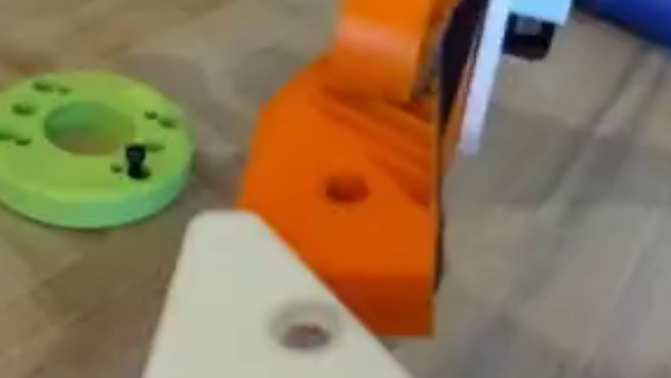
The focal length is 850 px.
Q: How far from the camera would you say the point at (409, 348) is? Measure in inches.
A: 14.2
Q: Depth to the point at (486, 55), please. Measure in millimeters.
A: 266
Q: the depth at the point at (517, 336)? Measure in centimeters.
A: 37.7
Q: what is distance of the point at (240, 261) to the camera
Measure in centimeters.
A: 12.6
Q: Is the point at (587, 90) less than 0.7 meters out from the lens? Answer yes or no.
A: Yes.
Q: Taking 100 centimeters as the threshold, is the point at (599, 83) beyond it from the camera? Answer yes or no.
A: No.
